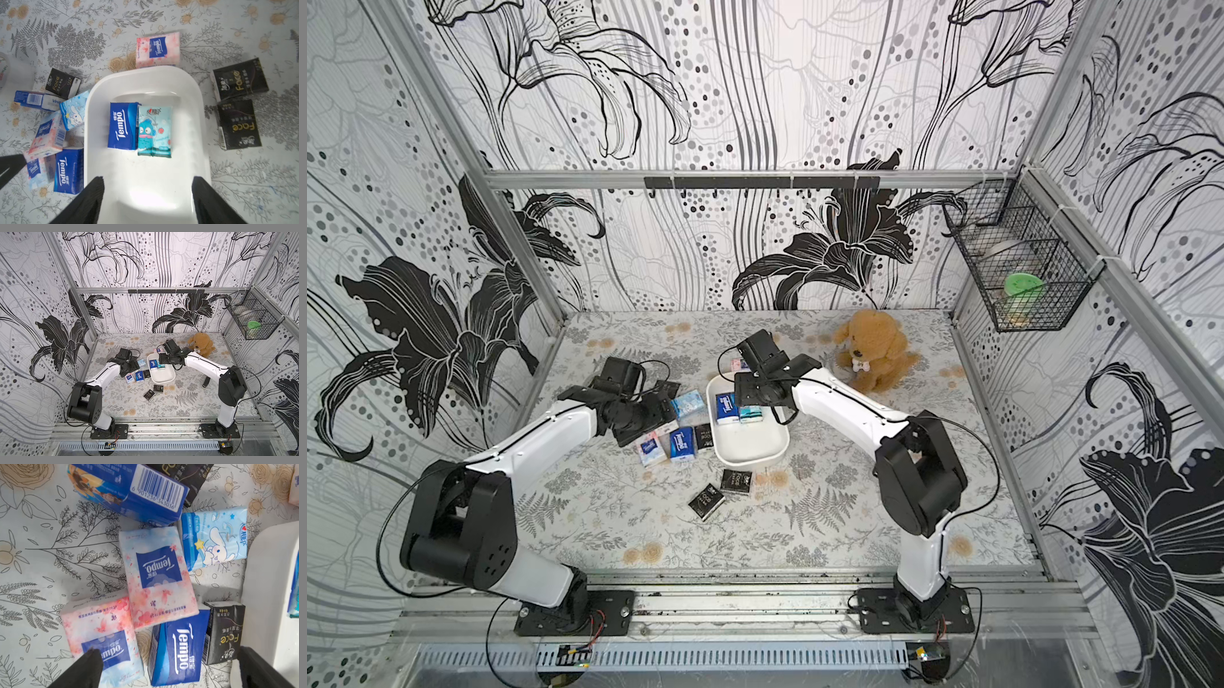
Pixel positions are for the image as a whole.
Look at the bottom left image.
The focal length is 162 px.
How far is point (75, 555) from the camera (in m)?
0.14
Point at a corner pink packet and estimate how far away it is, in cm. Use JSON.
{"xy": [102, 635], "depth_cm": 12.8}
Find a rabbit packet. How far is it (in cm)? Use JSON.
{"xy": [215, 538], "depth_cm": 15.4}
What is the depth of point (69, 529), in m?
0.14
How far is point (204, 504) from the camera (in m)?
0.18
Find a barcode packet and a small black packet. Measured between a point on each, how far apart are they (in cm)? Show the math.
Barcode packet: at (128, 482), depth ≈ 10.3 cm
Small black packet: at (225, 632), depth ≈ 17.6 cm
Gap across the image ≈ 14.8 cm
Depth gap = 17.6 - 10.3 = 7.3 cm
Total distance = √(gap across the image² + depth gap²) = √(14.8² + 7.3²) = 16.5 cm
